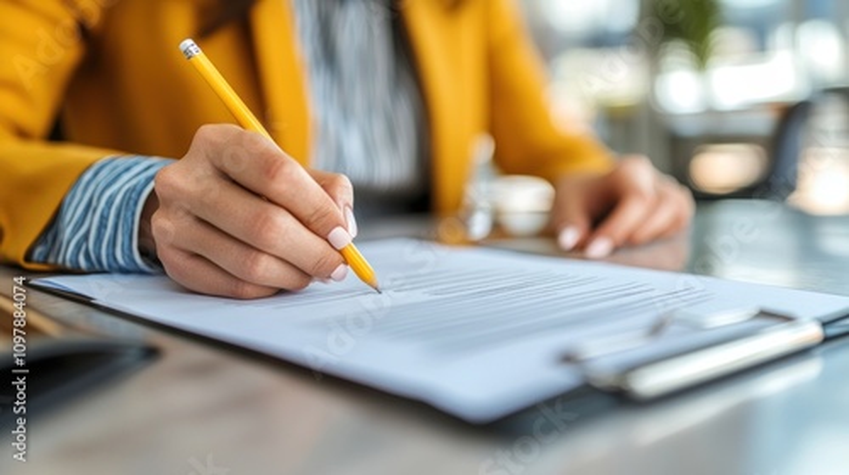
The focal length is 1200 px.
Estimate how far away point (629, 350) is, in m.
0.48
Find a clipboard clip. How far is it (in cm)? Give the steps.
Position in the image: (708, 360)
Endpoints: (591, 385), (822, 328)
Span in pixels = √((822 − 591)² + (385 − 328)²) = 238 px
Actual span ≈ 9.4 cm
Depth = focal length × actual span ÷ span in pixels = 1200 × 9.4 ÷ 238 = 47.4 cm
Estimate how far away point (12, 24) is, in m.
0.87
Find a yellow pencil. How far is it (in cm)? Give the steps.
Position in the image: (258, 128)
Endpoints: (185, 39), (379, 290)
Span in pixels = √((379 − 185)² + (290 − 39)²) = 317 px
Actual span ≈ 16.0 cm
Depth = focal length × actual span ÷ span in pixels = 1200 × 16.0 ÷ 317 = 60.6 cm
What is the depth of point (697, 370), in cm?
46.6
